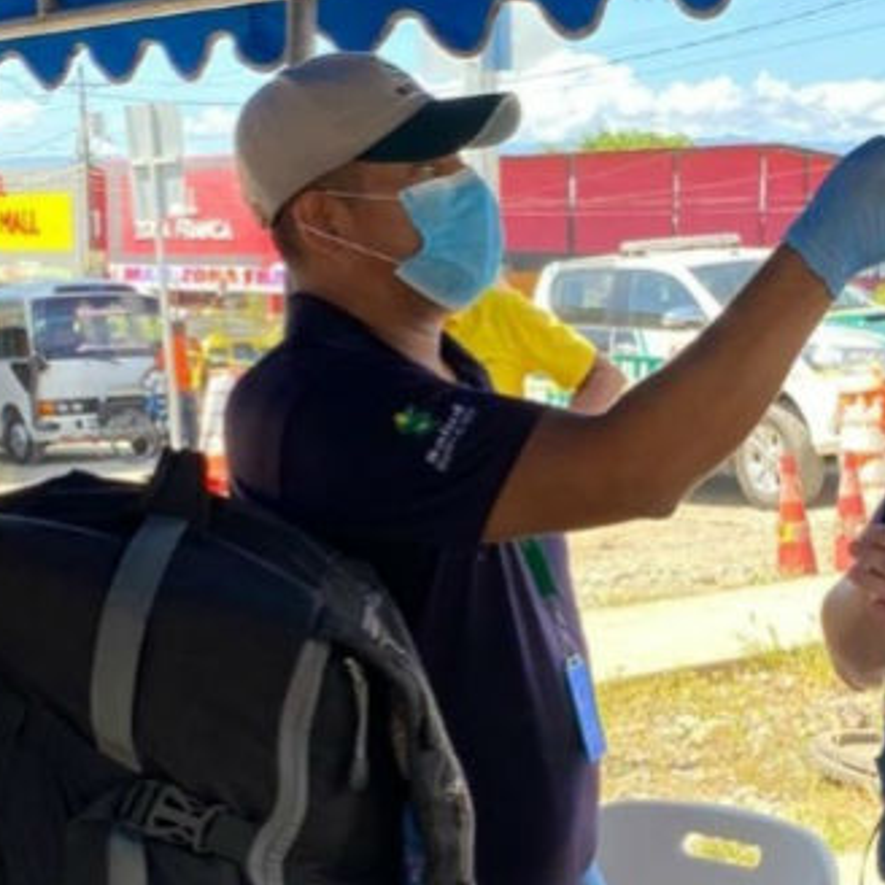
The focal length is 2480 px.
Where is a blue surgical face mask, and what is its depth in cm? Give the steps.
Location: (443, 238)
Edge pixels: (327, 192), (497, 268)
Size in the image = √((497 − 327)² + (268 − 192)²) = 186 px
Actual size ≈ 16.4 cm
Depth = focal length × actual size / size in the image = 2480 × 16.4 / 186 = 218.7 cm
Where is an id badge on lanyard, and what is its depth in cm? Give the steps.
Location: (570, 654)
Edge pixels: (530, 538), (600, 759)
Size in the image = √((600 − 530)² + (759 − 538)²) = 232 px
Actual size ≈ 20.5 cm
Depth = focal length × actual size / size in the image = 2480 × 20.5 / 232 = 219.1 cm
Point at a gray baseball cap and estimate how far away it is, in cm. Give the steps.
Location: (352, 125)
Edge pixels: (236, 141), (516, 101)
Size in the image = √((516 − 236)² + (141 − 101)²) = 283 px
Actual size ≈ 24.5 cm
Depth = focal length × actual size / size in the image = 2480 × 24.5 / 283 = 214.7 cm
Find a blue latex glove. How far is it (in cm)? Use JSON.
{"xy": [875, 201], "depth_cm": 203.0}
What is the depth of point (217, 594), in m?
1.794
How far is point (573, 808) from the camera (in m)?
2.168
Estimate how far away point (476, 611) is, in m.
2.095
